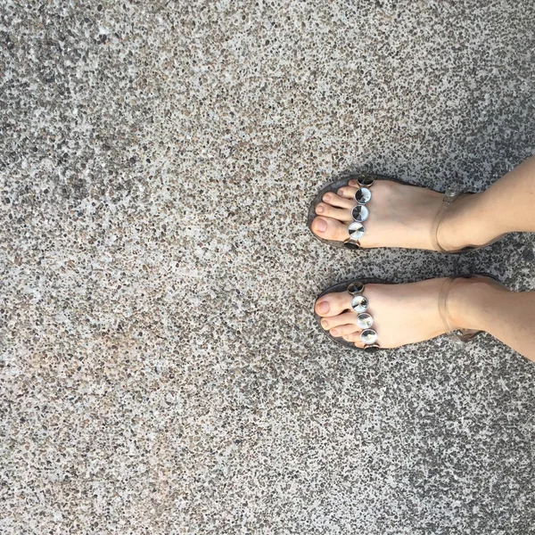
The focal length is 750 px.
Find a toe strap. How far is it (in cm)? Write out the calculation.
Pixel: (359, 211)
Opposite edges: (351, 248), (367, 175)
Size in the image = √((367 − 351)² + (248 − 175)²) = 75 px
Actual size ≈ 9.4 cm
Distance from the camera = focal length × actual size ÷ size in the image = 750 × 9.4 ÷ 75 = 94.0 cm
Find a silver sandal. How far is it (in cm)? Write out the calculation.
Pixel: (366, 209)
Opposite edges: (310, 204), (503, 234)
Size in the image = √((503 − 310)² + (234 − 204)²) = 195 px
Actual size ≈ 24.4 cm
Distance from the camera = focal length × actual size ÷ size in the image = 750 × 24.4 ÷ 195 = 93.8 cm
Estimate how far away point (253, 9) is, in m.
0.913
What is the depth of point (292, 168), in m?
0.932
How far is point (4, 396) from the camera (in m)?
0.921
